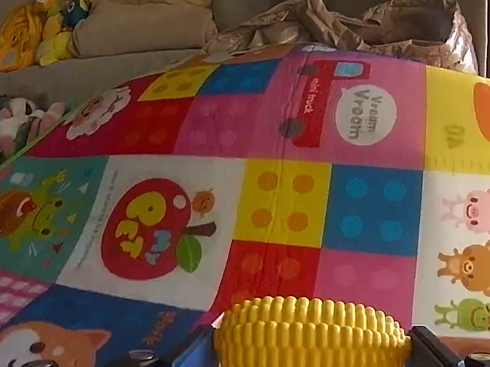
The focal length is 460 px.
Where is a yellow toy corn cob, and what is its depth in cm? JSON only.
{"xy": [310, 340], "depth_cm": 11.7}
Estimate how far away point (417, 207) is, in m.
0.481
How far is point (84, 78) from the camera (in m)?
1.183
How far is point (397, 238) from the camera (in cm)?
47.5
